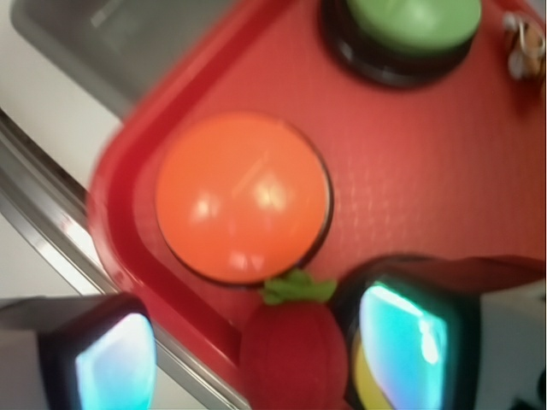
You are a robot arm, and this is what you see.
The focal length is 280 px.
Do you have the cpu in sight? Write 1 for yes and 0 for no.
0
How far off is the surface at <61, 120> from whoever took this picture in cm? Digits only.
15.8
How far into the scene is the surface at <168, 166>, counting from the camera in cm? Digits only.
11.7
